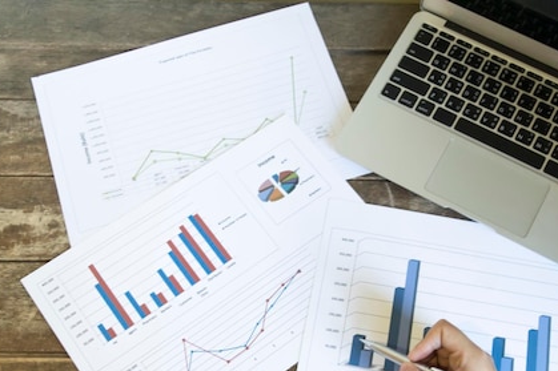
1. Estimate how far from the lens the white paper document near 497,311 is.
88 cm
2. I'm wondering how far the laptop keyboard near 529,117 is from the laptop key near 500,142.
4 cm
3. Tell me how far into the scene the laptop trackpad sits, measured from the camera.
90 cm
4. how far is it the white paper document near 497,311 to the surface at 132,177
37 cm
